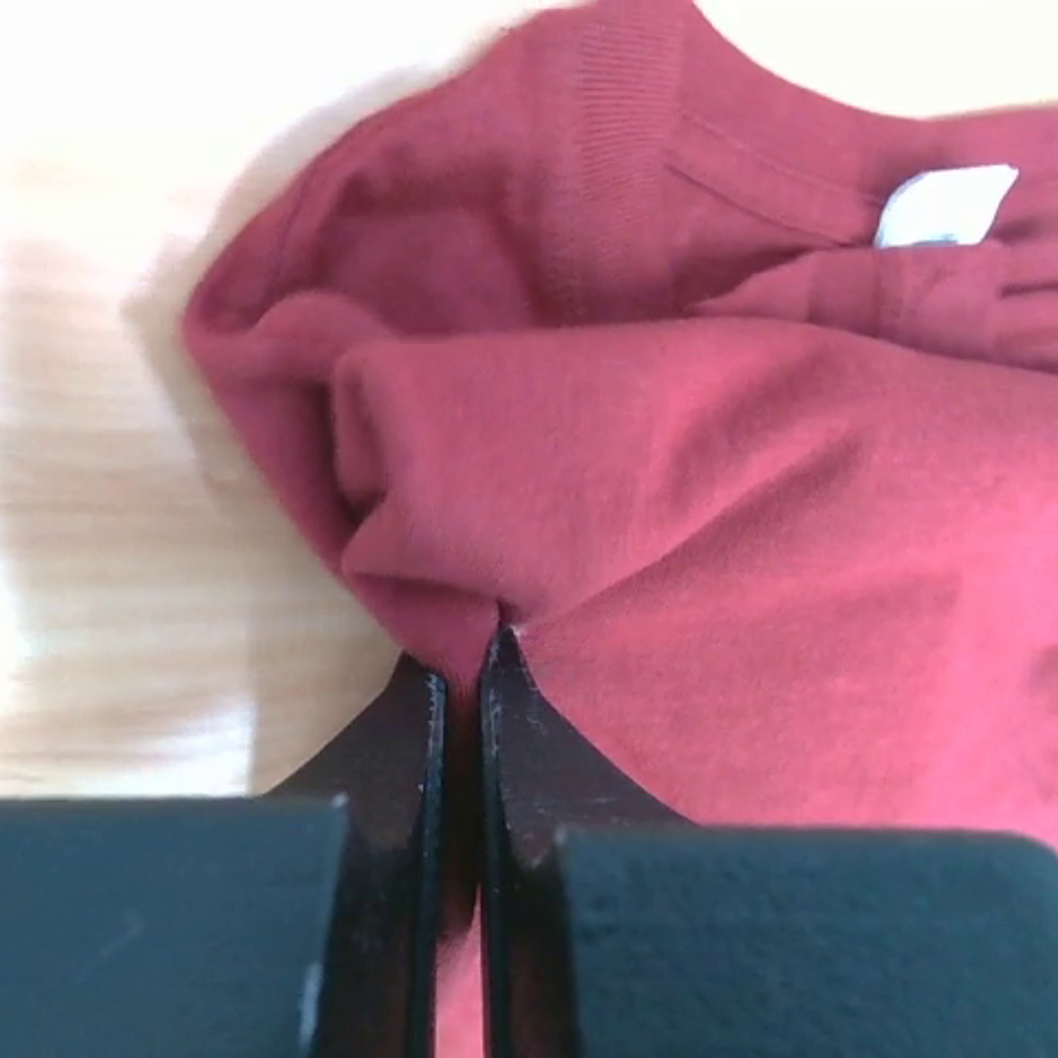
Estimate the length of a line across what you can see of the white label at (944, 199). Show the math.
True span ≈ 1.4 cm
Endpoints: (943, 171), (947, 244)
Apparent span = √((947 − 943)² + (244 − 171)²) = 73 px
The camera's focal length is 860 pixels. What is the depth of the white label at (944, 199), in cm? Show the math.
Distance = focal length × true span / apparent span = 860 × 1.4 / 73 = 16.5 cm
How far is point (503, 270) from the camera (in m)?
0.143
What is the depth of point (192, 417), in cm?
13.0
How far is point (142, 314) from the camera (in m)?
0.123
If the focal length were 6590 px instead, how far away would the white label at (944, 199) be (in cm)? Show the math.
Distance = focal length × true span / apparent span = 6590 × 1.4 / 73 = 126.4 cm
